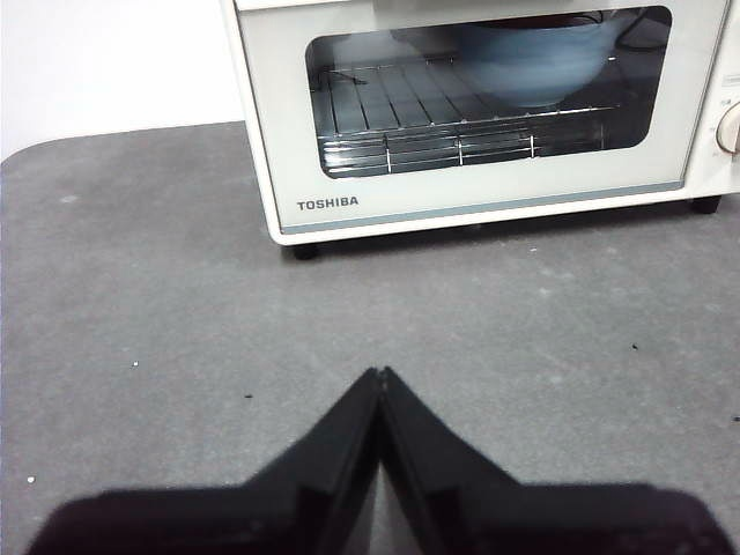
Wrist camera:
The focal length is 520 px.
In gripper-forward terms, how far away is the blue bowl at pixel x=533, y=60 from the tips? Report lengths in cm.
~24.1 cm
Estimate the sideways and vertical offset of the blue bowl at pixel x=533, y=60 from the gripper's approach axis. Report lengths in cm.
right 9.3 cm; up 8.3 cm
